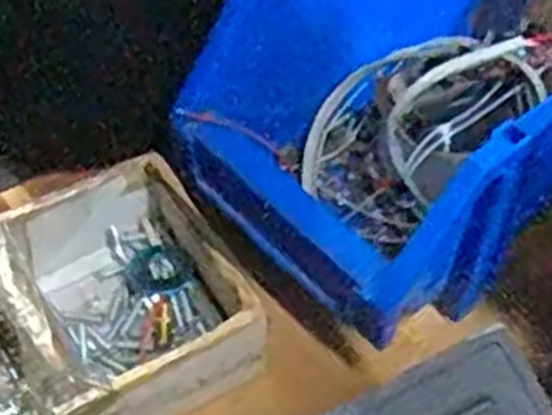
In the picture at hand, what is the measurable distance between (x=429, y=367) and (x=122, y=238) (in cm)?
28.2

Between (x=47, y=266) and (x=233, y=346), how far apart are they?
0.170 metres

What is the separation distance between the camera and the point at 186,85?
60.5 cm

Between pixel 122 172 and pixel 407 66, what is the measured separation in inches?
8.19

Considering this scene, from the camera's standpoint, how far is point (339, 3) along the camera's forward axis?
2.141 ft

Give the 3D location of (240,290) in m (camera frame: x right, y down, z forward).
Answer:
(-0.021, 0.050, 0.569)

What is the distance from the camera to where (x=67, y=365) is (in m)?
0.512

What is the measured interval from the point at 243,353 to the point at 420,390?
0.156 m

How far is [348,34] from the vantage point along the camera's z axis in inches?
27.08

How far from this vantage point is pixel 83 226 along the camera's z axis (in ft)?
2.137

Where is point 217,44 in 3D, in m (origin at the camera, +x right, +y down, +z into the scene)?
(-0.036, -0.100, 0.593)

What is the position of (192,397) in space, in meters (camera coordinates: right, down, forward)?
(-0.051, 0.116, 0.578)

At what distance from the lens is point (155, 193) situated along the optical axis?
64.4 centimetres

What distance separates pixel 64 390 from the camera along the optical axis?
20.03 inches

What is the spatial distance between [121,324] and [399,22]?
0.995ft

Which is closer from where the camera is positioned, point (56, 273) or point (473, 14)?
point (56, 273)

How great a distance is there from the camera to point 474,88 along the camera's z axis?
2.208ft

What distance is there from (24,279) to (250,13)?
21.3 cm

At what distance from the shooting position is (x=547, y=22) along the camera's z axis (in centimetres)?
67.1
